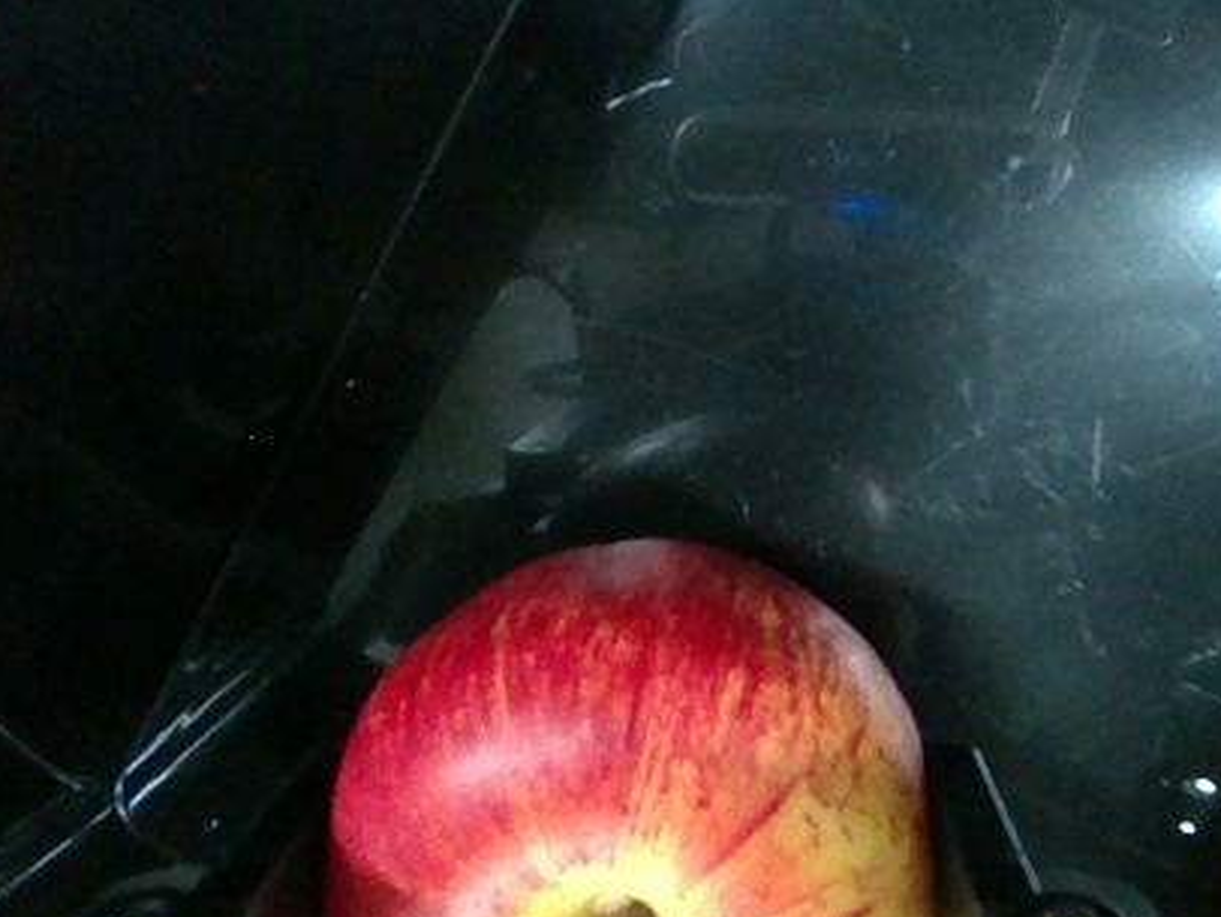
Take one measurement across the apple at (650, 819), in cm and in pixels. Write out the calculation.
Physical span ≈ 6.7 cm
Endpoints: (332, 819), (924, 819)
Apparent span = 924 − 332 = 592 px
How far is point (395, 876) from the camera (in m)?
0.125
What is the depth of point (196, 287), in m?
0.137
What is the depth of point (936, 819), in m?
0.139
